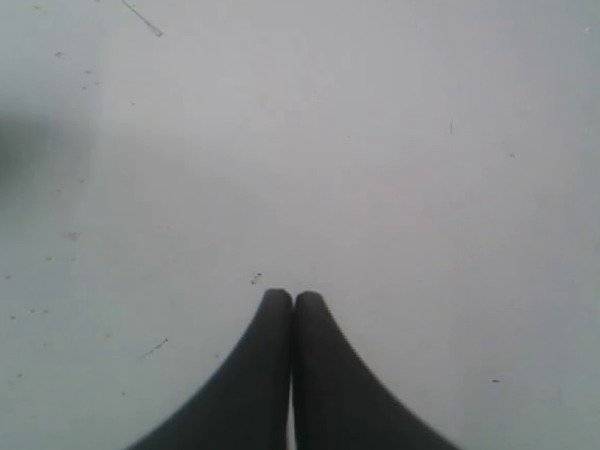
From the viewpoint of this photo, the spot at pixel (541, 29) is 0.393 m away.
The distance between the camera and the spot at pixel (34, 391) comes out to 0.271 m.
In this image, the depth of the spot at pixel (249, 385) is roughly 0.081 m.
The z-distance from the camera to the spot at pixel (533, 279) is 0.316 m.
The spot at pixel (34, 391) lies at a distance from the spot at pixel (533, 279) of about 0.292 m.
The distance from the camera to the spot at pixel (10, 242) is 0.299 m.
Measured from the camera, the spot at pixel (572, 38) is 0.392 m away.
